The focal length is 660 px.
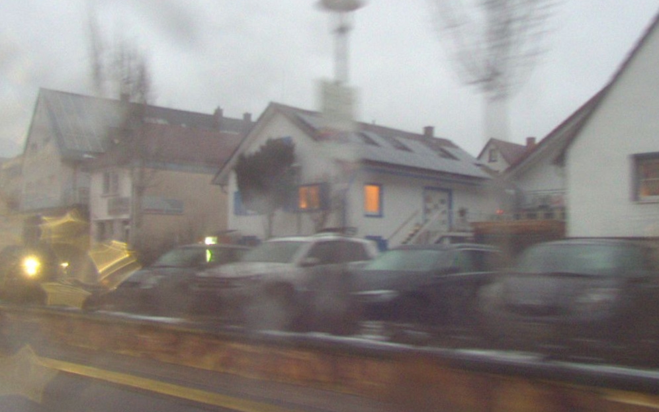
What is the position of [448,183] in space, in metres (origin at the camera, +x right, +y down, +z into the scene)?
(5.64, -1.02, 31.55)

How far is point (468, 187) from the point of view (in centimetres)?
3397

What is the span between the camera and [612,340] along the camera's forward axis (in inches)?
210

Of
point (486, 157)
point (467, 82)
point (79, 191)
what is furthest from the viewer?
point (486, 157)

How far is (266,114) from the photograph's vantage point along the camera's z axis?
3016cm

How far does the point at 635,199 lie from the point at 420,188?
13332mm

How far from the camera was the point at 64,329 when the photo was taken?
29.2 ft

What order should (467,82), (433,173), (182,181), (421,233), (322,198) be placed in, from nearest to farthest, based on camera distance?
(467,82) < (322,198) < (421,233) < (433,173) < (182,181)

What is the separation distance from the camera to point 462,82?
6311 mm

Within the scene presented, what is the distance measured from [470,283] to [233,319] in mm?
2534

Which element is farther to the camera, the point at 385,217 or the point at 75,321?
the point at 385,217

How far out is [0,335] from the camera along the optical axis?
10.1 m

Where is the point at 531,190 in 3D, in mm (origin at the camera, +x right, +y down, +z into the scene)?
(11045, -784, 36682)

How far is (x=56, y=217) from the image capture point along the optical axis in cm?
4408

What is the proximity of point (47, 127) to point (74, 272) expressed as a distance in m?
39.0

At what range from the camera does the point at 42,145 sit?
46.8 m

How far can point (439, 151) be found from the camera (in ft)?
121

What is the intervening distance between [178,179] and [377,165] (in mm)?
15487

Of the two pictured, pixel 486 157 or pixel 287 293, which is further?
pixel 486 157

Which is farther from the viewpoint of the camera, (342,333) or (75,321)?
(75,321)

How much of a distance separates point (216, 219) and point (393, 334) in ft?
115

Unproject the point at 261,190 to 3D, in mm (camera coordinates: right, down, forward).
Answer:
(-2884, -606, 27522)

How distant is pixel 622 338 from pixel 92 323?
248 inches
